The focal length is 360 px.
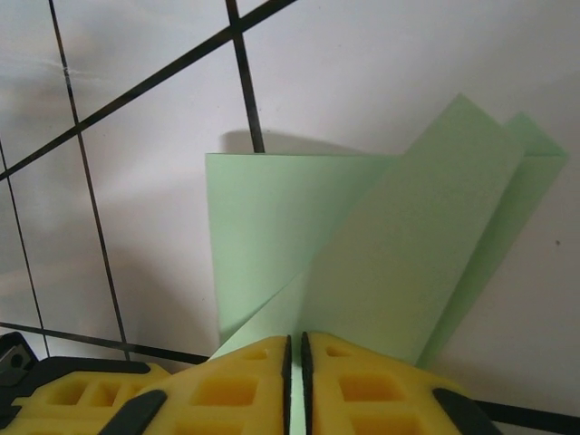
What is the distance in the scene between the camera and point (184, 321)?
0.132 metres

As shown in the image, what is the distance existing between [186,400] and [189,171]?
0.245ft

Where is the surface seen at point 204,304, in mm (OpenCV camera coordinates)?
(-30, 29, 124)

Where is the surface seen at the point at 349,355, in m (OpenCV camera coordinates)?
(0.013, 0.029, 0.076)

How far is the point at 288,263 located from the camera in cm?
9.5

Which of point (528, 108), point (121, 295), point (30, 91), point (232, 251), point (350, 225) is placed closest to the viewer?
point (528, 108)

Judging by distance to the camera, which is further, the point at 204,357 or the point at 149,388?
the point at 204,357

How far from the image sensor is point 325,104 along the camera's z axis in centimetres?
8.5

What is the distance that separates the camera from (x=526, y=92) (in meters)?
0.062

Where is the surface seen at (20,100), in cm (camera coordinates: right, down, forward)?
(-14.3, -6.4, 18.8)

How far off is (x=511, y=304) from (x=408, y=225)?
0.080 ft

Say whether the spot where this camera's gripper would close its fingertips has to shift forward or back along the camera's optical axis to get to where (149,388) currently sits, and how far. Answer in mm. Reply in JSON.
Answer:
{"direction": "back", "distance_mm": 26}

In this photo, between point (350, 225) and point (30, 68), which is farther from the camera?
point (30, 68)

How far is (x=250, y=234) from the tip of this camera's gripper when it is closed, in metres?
0.035

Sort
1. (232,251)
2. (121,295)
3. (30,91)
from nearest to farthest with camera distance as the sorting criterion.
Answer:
(232,251), (121,295), (30,91)

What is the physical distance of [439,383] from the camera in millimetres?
65

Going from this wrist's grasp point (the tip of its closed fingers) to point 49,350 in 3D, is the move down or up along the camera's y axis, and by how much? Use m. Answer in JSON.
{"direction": "down", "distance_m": 0.046}

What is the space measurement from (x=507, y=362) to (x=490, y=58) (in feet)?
0.193

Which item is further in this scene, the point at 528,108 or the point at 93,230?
the point at 93,230

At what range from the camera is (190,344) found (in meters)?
0.132

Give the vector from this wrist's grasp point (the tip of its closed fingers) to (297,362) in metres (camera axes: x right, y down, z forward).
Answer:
(0.000, 0.004, 0.004)

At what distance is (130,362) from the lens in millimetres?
133

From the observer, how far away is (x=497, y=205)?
66 mm

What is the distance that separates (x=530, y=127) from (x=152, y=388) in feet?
0.274

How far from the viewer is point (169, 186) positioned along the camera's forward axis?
0.125 meters

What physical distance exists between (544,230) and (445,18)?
0.144ft

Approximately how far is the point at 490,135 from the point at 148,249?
0.396 feet
